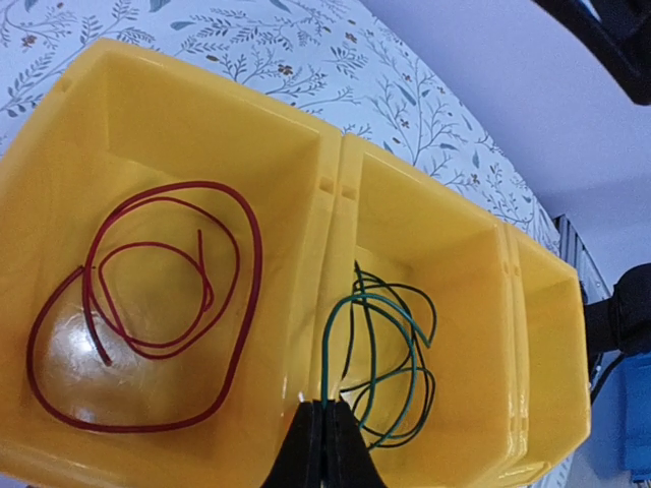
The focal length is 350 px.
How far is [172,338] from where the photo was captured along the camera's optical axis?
0.505ft

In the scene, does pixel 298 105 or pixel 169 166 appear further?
pixel 298 105

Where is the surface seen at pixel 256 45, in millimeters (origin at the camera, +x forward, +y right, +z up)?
(265, -56, 168)

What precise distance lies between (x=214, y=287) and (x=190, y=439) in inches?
3.10

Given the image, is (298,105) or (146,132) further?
(298,105)

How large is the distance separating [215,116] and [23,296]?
117 mm

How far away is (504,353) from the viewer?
6.23 inches

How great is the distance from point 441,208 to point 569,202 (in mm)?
428

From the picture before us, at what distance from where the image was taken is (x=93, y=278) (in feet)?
0.472

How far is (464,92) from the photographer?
1.420 feet

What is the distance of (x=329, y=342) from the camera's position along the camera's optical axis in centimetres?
11.1

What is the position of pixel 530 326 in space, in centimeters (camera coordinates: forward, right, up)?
(25.6, 17.9, -7.6)

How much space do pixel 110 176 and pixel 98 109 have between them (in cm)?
4.7

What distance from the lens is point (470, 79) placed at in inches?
16.48

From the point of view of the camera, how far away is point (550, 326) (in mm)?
239

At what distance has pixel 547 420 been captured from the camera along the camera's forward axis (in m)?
0.206

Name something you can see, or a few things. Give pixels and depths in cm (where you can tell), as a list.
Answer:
- yellow three-compartment bin (204,92): 12.8 cm
- green cable (323,356)
- red cable (257,266)
- black cable (434,314)

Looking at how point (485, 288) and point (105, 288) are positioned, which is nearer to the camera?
point (105, 288)
